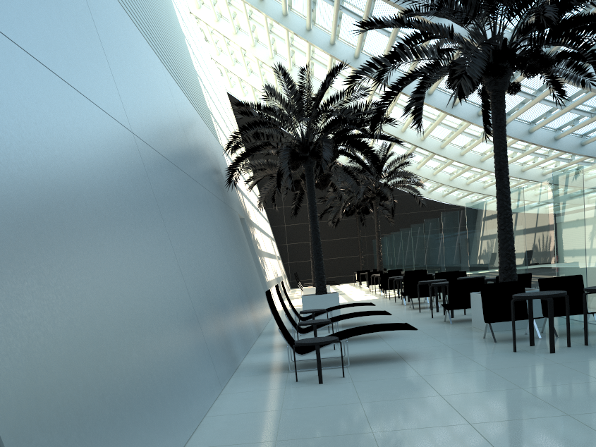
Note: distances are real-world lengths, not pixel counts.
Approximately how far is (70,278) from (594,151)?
22565mm

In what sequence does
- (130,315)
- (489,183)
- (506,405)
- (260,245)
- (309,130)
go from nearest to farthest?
(130,315), (506,405), (309,130), (260,245), (489,183)

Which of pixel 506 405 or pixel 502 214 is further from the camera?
pixel 502 214

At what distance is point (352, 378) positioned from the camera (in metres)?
7.43

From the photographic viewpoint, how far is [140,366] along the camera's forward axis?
469 centimetres

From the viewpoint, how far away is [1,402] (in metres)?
2.63

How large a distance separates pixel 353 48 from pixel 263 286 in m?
9.08

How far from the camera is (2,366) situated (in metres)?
2.77

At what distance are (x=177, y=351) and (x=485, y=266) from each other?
11948mm

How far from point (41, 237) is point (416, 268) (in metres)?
21.9

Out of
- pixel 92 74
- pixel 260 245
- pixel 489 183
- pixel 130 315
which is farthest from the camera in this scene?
pixel 489 183

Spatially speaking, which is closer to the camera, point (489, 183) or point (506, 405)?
point (506, 405)

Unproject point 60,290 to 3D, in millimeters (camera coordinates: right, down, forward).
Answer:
(-1461, 404, 3765)

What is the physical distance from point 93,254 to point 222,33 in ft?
86.7

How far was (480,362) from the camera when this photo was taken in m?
7.73

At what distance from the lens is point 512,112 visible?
22761 millimetres

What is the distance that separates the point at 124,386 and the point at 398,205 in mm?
38361

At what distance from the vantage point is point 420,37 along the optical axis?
12.1 meters

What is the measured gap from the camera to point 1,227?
334 cm

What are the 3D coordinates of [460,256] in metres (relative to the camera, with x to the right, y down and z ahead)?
(5.00, 1.03, 19.11)

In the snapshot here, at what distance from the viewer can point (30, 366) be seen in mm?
3026

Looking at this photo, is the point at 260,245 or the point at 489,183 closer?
the point at 260,245

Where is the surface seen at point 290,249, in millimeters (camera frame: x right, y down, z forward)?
(-473, 1729, 41586)
